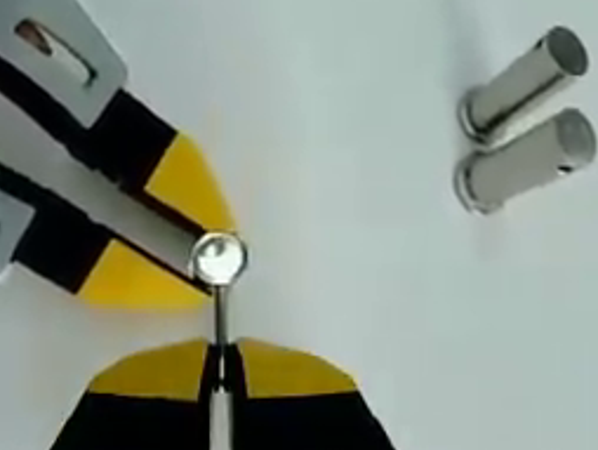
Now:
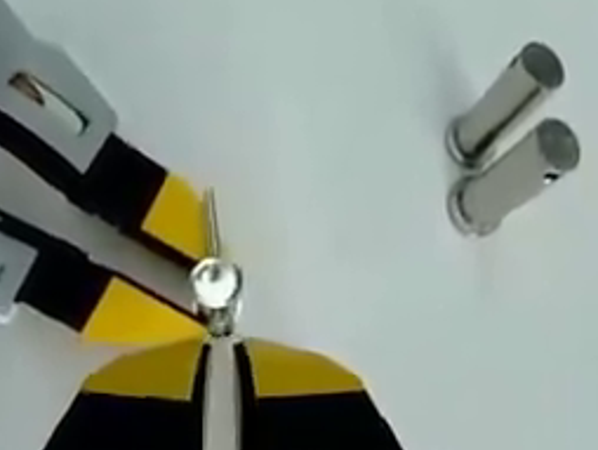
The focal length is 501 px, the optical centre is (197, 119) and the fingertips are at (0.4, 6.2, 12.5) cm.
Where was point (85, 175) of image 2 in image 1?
[90, 130]
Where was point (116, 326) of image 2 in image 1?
[113, 289]
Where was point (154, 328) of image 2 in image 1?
[152, 294]
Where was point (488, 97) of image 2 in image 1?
[507, 75]
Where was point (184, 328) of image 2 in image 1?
[184, 298]
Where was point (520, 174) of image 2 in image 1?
[532, 160]
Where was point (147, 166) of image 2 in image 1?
[155, 125]
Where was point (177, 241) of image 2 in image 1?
[181, 204]
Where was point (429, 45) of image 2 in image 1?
[448, 12]
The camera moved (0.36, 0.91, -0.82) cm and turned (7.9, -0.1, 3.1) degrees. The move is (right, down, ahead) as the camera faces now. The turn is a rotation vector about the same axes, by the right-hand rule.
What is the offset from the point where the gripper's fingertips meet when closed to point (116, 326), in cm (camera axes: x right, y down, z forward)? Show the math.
In image 1: (113, 289)
Lens distortion: significant, but it mostly cancels in the depth
With the camera's turn undone = (113, 289) rotated by (-7.9, 0.1, -3.1) degrees = (121, 375)
Parallax in y = 375 − 326 = 49 px
Pixels from centre = 375 − 119 = 256 px
Depth = (focal length × move down − pixels from centre × move ahead) / parallax = (501 × 0.91 − 256 × (-0.82)) / 49 = (455.91 − (-209.92)) / 49 = 665.83 / 49 = 13.6 cm
Right of the camera ≈ -2.4 cm
Down from the camera ≈ 6.0 cm
From the fingertips = (right, down, depth) − fingertips = (-2.4, 6.0, 13.6) − (0.4, 6.2, 12.5) = (-2.8, -0.2, 1.1) cm
If I closed now, would that point be between the fingertips? maybe
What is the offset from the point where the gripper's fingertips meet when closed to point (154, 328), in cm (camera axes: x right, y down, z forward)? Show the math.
In image 1: (152, 294)
Lens distortion: too large to triangulate
Depth ≈ 13.8 cm
Right of the camera ≈ -1.3 cm
Down from the camera ≈ 6.2 cm
From the fingertips = (right, down, depth) − fingertips = (-1.3, 6.2, 13.8) − (0.4, 6.2, 12.5) = (-1.7, 0.0, 1.3) cm
If I closed now, would that point be between the fingertips? maybe
